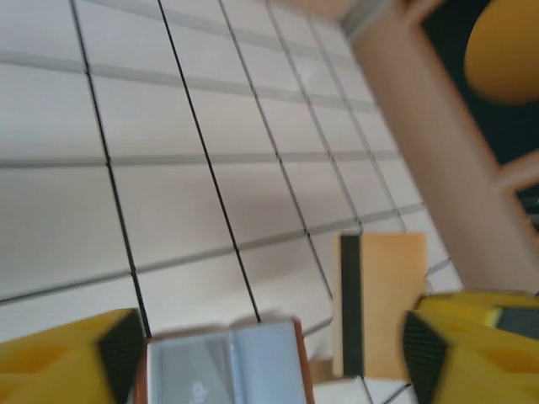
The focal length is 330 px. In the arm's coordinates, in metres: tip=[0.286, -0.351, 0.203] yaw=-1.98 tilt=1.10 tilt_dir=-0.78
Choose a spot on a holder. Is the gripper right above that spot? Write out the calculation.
Holder: at (223, 369)
Spot straight below the gripper: (112, 363)
Offset right in the image: about 0.081 m
Offset up in the image: about -0.001 m
Image right, in the arm's axes = (cos(yaw), sin(yaw)) = (cos(-1.98), sin(-1.98)) = (-0.398, -0.917)
Image up, in the arm's axes = (-sin(yaw), cos(yaw)) = (0.917, -0.398)
Move = offset right * image right + offset up * image up = 0.081 * (-0.398, -0.917) + (-0.001) * (0.917, -0.398) = (-0.033, -0.074) m
Target = tip + move = (0.286, -0.351) + (-0.033, -0.074) = (0.253, -0.425) m
Distance to move = sqrt((-0.033)^2 + (-0.074)^2) = 0.081 m
Lined up (within 0.02 m)? 0.081 >= 0.02, so no
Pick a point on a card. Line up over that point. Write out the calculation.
Card: at (379, 304)
Spot straight below the gripper: (112, 363)
Offset right in the image: about 0.110 m
Offset up in the image: about 0.029 m
Image right, in the arm's axes = (cos(yaw), sin(yaw)) = (cos(-1.98), sin(-1.98)) = (-0.398, -0.917)
Image up, in the arm's axes = (-sin(yaw), cos(yaw)) = (0.917, -0.398)
Move = offset right * image right + offset up * image up = 0.110 * (-0.398, -0.917) + 0.029 * (0.917, -0.398) = (-0.017, -0.112) m
Target = tip + move = (0.286, -0.351) + (-0.017, -0.112) = (0.269, -0.463) m
Distance to move = sqrt((-0.017)^2 + (-0.112)^2) = 0.113 m
Lined up already (within 0.02 m)? 0.113 >= 0.02, so no
